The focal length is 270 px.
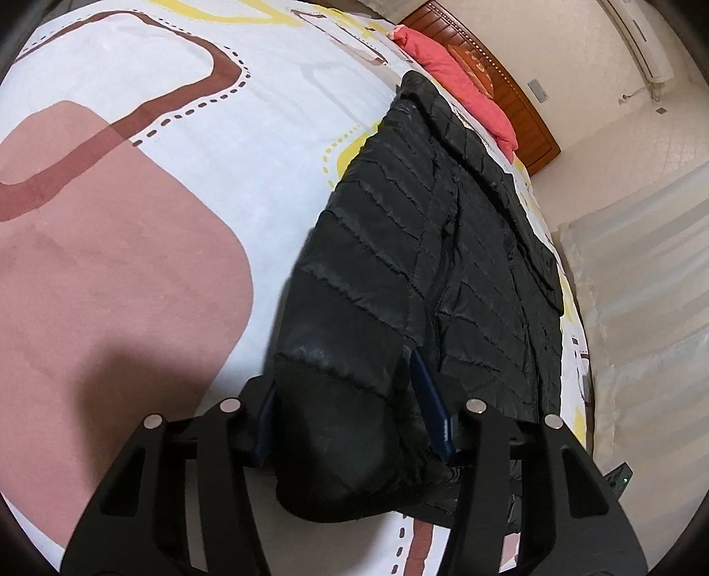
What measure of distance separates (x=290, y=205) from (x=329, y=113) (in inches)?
4.84

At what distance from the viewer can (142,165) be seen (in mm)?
90

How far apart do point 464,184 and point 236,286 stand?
0.901 feet

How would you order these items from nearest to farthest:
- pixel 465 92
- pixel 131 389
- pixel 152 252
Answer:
1. pixel 131 389
2. pixel 152 252
3. pixel 465 92

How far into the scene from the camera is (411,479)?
10.2 cm

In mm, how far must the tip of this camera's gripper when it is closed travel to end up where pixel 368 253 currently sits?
54

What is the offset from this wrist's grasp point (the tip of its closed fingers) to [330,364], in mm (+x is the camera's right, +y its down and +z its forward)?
(-8, -6, -32)

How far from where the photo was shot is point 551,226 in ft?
3.787

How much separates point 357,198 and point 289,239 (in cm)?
4.9

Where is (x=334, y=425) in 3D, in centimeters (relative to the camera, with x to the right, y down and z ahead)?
(-0.7, 4.9, 8.7)

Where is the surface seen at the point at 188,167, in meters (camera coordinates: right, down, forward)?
(-0.081, -0.058, 0.107)

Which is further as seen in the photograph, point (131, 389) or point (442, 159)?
point (442, 159)

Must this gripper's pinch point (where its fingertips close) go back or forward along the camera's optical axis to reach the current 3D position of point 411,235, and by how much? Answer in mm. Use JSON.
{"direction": "forward", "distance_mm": 46}

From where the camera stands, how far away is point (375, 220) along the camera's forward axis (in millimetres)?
156

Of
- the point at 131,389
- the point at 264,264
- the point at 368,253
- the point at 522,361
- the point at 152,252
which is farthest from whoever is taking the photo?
the point at 522,361

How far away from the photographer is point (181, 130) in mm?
109

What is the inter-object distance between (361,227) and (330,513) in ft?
0.454

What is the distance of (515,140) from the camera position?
3.519ft

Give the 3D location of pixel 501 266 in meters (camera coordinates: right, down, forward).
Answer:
(0.155, -0.021, 0.258)

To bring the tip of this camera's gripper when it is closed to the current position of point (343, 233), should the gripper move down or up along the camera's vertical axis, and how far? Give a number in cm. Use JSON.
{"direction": "up", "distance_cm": 6.1}

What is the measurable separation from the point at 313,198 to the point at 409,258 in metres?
0.068

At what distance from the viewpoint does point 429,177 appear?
0.765ft

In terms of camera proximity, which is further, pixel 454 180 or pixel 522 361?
pixel 454 180

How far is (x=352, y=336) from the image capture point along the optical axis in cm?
11.2

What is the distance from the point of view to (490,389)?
5.84 inches

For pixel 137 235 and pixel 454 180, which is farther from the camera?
pixel 454 180
